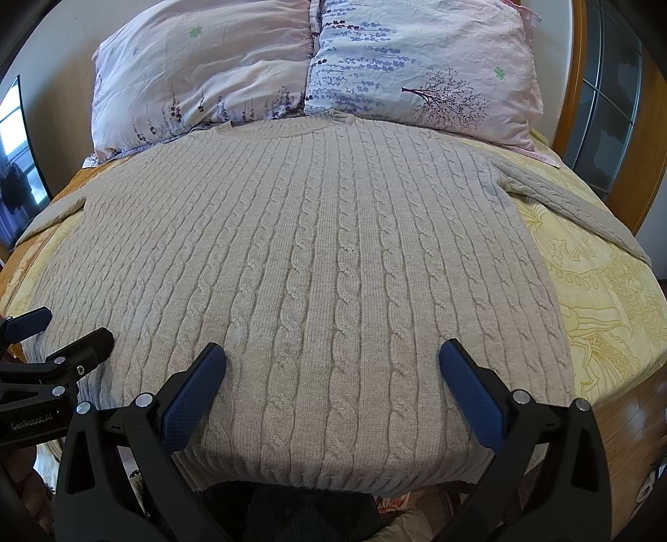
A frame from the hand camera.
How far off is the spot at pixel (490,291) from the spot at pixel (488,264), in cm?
Straight line: 2 cm.

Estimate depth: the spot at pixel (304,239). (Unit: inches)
Its depth is about 6 in.

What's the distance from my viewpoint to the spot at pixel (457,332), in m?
I'd say 0.11 m.

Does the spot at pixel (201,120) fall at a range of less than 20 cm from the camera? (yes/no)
No.

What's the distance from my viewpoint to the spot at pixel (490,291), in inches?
The camera is 5 in from the spot at pixel (490,291).

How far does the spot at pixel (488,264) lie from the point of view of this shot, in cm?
Roughly 14 cm from the viewpoint.

